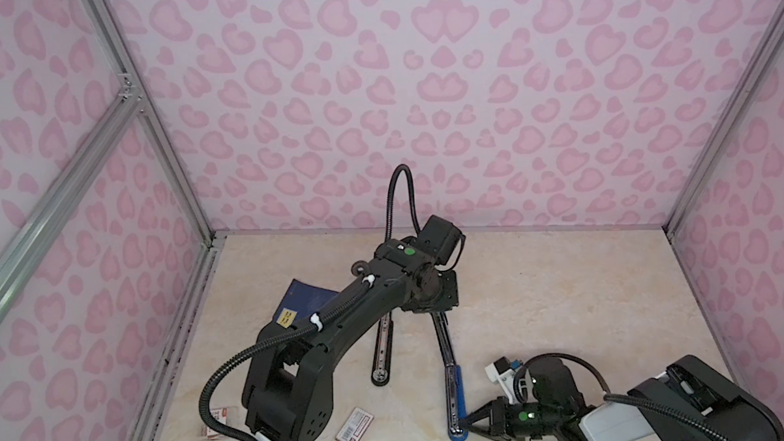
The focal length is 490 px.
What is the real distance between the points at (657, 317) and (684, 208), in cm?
31.4
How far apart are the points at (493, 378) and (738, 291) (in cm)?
59.7
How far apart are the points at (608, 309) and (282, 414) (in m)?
0.797
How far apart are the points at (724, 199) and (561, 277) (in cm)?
39.0
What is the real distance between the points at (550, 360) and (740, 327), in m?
0.523
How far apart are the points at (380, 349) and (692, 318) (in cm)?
68.5
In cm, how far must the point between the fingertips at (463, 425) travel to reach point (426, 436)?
7.1
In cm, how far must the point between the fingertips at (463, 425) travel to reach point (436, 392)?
8.9
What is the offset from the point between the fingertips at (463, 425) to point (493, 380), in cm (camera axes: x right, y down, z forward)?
5.4, -8.5, -1.3
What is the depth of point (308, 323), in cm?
56.5
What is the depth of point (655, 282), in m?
1.136
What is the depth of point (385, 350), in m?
0.979
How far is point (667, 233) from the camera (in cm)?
125.7
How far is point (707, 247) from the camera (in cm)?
115.0
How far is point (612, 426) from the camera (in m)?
0.656
